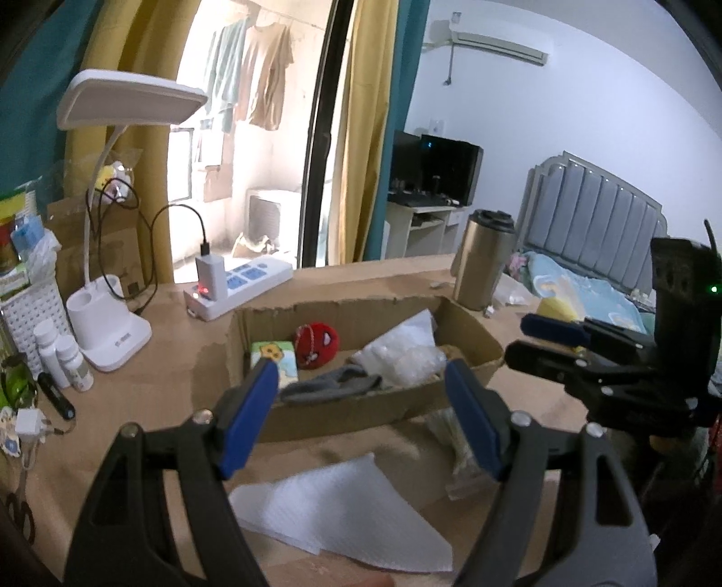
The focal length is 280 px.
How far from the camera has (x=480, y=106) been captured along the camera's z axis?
1.648 meters

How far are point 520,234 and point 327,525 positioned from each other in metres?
2.249

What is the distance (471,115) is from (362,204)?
57.51 inches

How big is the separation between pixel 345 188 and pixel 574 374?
96.6 centimetres

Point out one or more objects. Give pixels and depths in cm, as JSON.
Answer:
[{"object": "white foam sheet", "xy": [342, 510], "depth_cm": 15.9}, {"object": "grey sock", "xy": [333, 388], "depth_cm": 19.5}]

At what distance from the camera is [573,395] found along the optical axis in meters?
0.112

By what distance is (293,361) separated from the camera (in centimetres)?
26.5

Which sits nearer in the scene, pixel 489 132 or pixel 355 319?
pixel 355 319

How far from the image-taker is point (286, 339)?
0.295 m

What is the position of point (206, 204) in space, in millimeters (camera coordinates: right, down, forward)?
(-1342, -768, 2083)

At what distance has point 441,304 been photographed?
0.350 metres

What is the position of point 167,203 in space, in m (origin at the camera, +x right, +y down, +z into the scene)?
(-0.367, -0.167, 0.415)

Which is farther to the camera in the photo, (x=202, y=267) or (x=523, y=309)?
(x=523, y=309)

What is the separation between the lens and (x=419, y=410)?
0.806 ft

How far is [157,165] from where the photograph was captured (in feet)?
1.169

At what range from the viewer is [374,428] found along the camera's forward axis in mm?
241

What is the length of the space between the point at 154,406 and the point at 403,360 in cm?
25.9

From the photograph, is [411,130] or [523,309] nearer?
[523,309]
